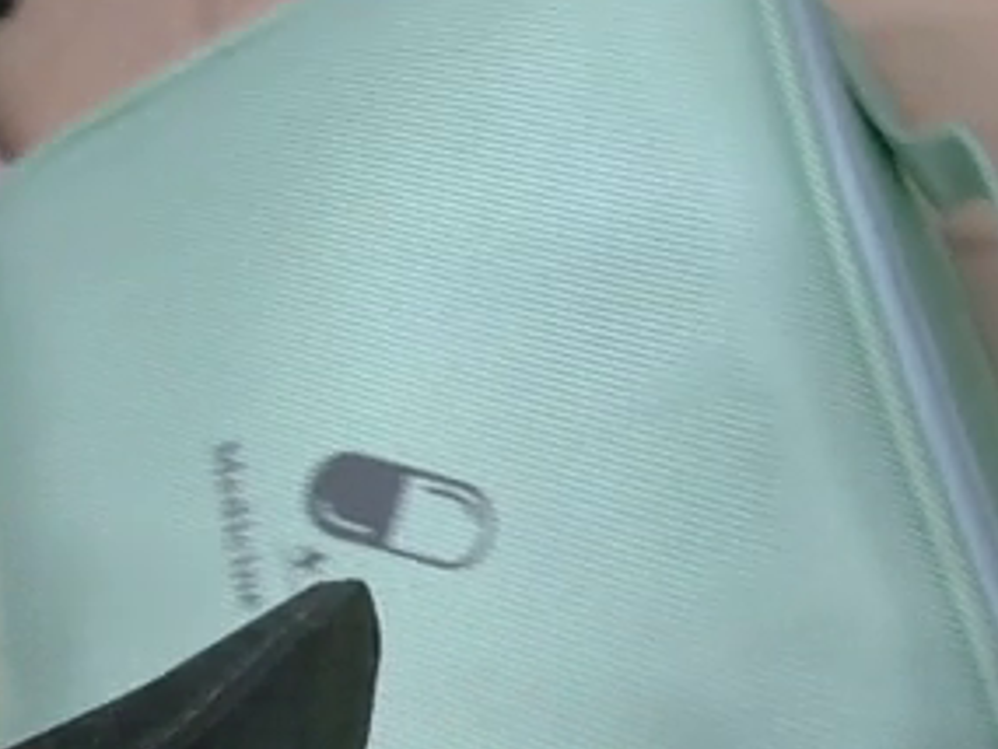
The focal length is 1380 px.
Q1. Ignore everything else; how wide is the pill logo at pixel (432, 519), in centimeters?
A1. 1.7

